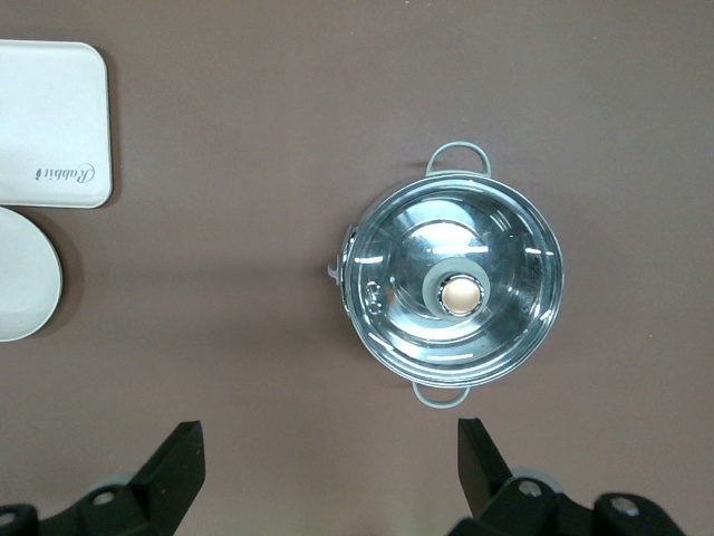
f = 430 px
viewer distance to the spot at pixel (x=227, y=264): 623 mm
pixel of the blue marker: Not in this picture
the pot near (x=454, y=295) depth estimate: 431 mm
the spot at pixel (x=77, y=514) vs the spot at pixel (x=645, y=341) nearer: The spot at pixel (x=77, y=514)
